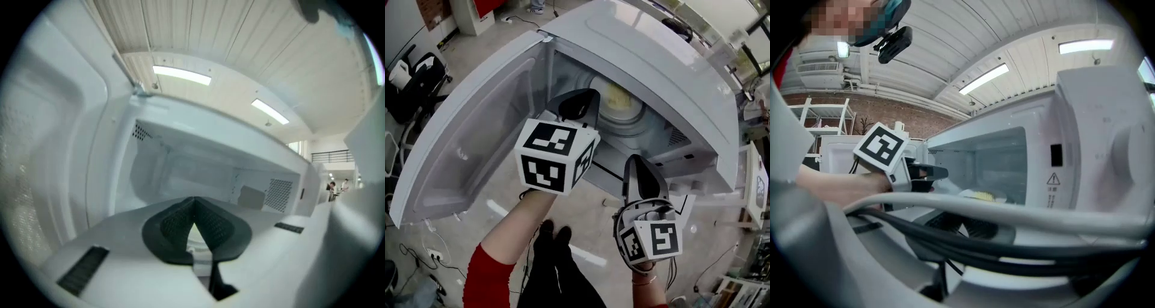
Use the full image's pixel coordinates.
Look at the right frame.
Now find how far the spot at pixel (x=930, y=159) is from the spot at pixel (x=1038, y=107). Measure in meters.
About 0.275 meters
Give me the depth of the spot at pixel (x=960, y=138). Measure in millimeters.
About 165 millimeters
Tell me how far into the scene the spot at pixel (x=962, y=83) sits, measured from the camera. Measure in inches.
About 73.0 inches
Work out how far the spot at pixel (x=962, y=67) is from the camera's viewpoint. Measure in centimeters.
About 138.5 centimeters
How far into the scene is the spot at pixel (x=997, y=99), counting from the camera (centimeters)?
About 252.0 centimeters
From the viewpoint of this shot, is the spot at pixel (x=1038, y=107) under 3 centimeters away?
No
